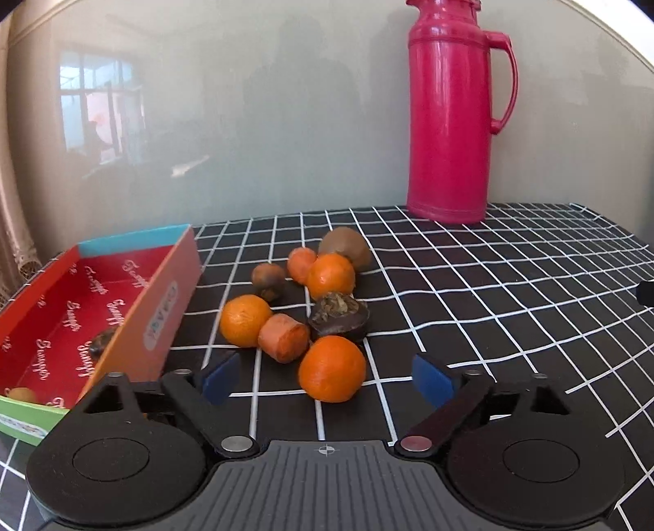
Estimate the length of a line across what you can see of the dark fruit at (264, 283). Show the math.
Actual size ≈ 2.9 cm
Edge pixels: (251, 283), (285, 283)
Size in pixels = 285 − 251 = 34 px
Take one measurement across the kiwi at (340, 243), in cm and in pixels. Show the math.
Actual size ≈ 4.9 cm
Edge pixels: (324, 236), (371, 258)
Size in pixels = √((371 − 324)² + (258 − 236)²) = 52 px
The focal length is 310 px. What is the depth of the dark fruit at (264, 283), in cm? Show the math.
Depth = focal length × actual size / size in pixels = 310 × 2.9 / 34 = 26.4 cm
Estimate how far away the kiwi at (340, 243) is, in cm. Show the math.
Depth = focal length × actual size / size in pixels = 310 × 4.9 / 52 = 29.2 cm
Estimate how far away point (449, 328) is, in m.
0.223
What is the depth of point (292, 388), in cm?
18.4
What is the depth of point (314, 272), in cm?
24.6
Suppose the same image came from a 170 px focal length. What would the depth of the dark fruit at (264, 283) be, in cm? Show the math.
Depth = focal length × actual size / size in pixels = 170 × 2.9 / 34 = 14.5 cm
